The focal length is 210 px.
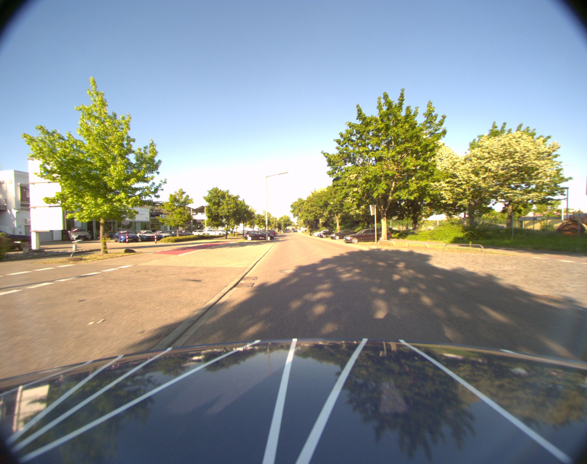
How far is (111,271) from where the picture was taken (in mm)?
8096

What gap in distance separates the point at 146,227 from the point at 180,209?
21.2m

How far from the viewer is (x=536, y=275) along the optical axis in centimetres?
671

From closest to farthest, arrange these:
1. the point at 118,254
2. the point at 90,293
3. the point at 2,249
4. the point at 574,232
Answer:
the point at 90,293, the point at 2,249, the point at 118,254, the point at 574,232

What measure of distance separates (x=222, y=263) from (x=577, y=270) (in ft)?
44.8

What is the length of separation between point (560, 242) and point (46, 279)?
25.9m

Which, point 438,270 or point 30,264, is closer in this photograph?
point 438,270

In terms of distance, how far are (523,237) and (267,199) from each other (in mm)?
24260

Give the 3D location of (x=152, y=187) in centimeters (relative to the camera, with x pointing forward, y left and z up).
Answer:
(1234, 828, 261)

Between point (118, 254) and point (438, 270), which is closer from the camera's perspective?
point (438, 270)

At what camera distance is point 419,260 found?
10.5m

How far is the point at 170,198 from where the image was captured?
26641mm

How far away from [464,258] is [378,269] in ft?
17.7

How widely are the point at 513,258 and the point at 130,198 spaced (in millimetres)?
20546

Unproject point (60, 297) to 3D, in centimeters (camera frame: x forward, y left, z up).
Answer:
(508, 569, -160)

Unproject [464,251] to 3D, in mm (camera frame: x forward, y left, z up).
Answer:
(12194, -10112, -1166)

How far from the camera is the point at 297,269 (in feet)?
28.5

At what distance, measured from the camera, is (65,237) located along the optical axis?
33.0 meters

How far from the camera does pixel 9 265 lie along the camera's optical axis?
920 cm

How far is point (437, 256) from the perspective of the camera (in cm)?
1152

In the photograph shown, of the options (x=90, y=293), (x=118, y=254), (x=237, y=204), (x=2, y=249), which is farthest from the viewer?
(x=237, y=204)

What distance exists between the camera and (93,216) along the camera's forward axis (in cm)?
1058

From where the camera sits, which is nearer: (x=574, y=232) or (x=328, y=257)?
(x=328, y=257)
